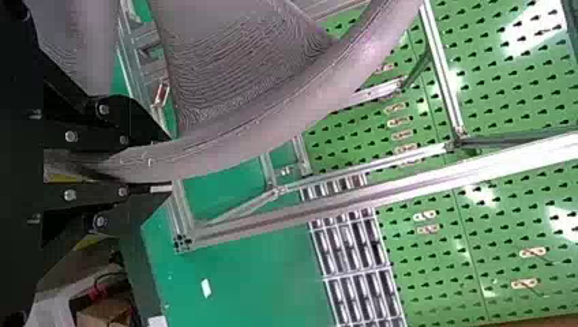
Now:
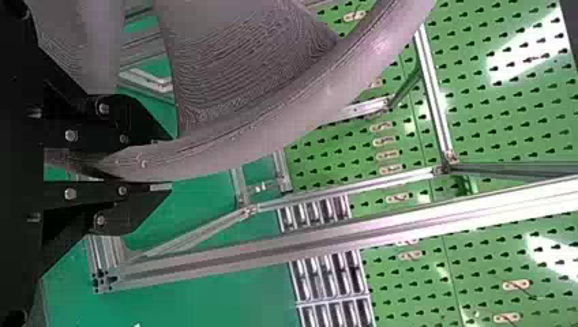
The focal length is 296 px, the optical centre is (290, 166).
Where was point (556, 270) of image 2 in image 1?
[573, 236]
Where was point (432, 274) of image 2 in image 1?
[450, 246]
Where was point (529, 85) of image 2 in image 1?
[541, 58]
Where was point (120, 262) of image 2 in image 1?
[192, 228]
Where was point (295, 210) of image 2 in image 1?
[316, 189]
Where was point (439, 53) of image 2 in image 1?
[449, 33]
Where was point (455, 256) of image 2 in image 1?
[472, 228]
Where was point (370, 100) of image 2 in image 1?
[383, 83]
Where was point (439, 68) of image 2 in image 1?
[450, 48]
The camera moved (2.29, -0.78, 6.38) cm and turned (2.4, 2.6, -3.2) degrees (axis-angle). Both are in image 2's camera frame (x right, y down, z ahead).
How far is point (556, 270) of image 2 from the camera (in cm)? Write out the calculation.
Match in image 1: (573, 236)
Lens distortion: small
Without the rotation = (573, 236) rotated by (-2.4, -2.6, 3.2) degrees = (547, 261)
Shift in x = 547 − 556 = -9 px, too small to triangulate
Estimated depth ≈ 94.1 cm
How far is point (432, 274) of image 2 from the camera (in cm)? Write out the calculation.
Match in image 1: (450, 246)
Lens distortion: small
Without the rotation = (450, 246) rotated by (-2.4, -2.6, 3.2) degrees = (430, 266)
Shift in y = 266 − 274 = -8 px, too small to triangulate
Estimated depth ≈ 100.2 cm
